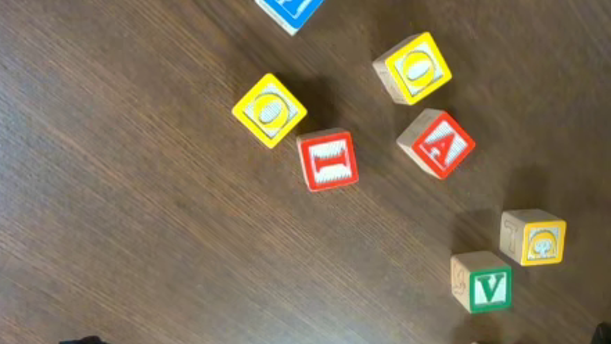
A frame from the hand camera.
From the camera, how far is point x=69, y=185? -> 28.0cm
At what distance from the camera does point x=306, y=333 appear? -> 31.3cm
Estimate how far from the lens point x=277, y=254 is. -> 30.0cm
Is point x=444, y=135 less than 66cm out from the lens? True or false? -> true
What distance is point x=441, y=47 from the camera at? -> 28.5cm
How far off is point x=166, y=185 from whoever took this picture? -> 28.5cm
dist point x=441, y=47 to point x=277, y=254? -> 17.0cm
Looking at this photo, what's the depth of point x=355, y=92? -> 28.5cm
